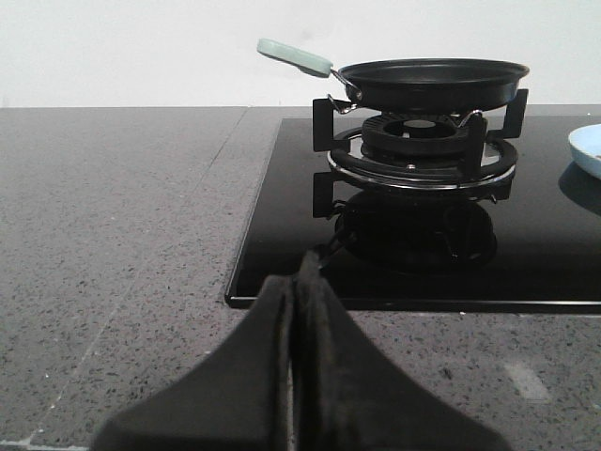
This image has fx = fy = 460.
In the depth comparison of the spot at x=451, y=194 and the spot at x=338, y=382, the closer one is the spot at x=338, y=382.
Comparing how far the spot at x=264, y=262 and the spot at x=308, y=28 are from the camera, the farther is the spot at x=308, y=28.
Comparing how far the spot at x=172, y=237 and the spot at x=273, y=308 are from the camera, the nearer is the spot at x=273, y=308.
